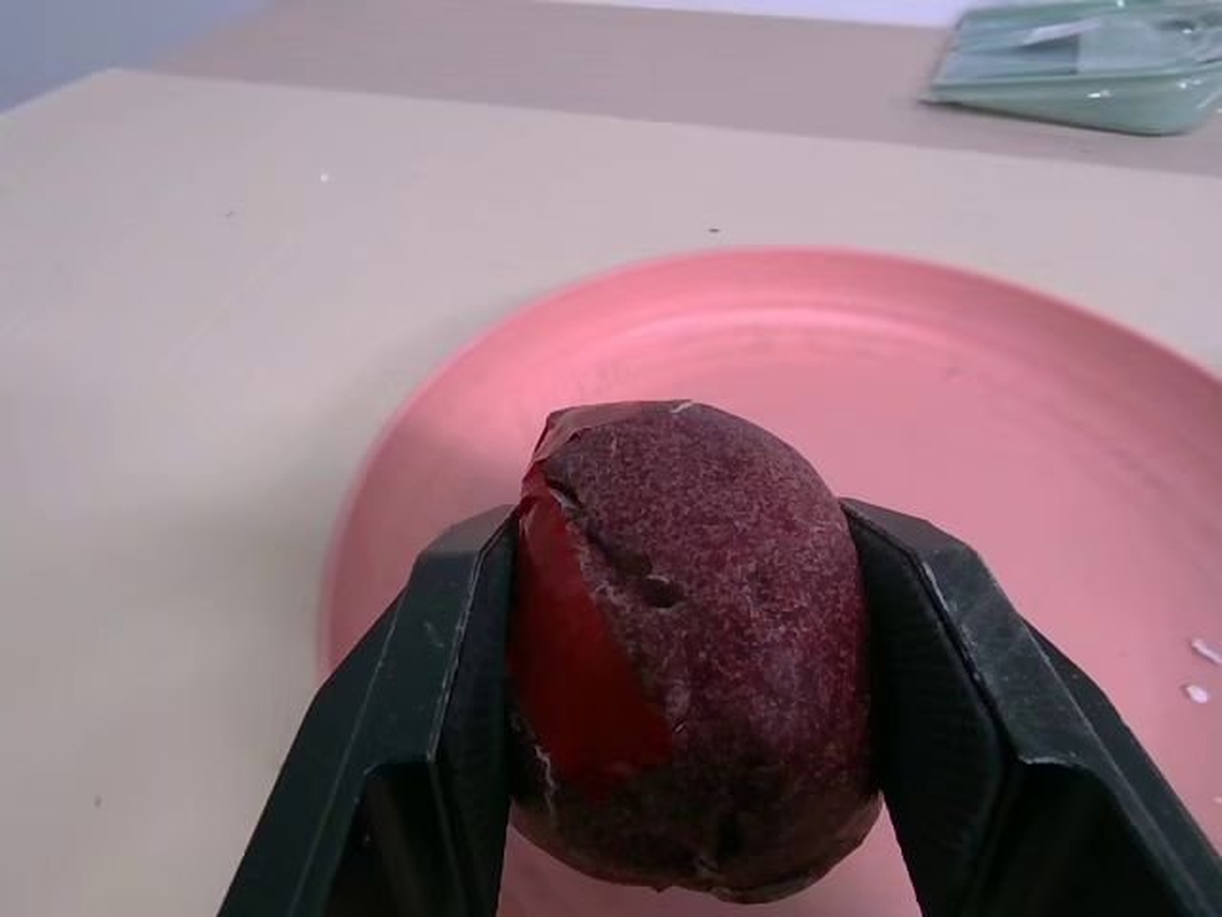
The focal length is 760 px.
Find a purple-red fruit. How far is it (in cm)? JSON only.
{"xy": [690, 677], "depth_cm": 7.0}
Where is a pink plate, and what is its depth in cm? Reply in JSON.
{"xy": [957, 400], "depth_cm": 18.7}
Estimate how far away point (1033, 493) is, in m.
0.166
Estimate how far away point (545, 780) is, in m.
0.075
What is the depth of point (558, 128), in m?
0.332
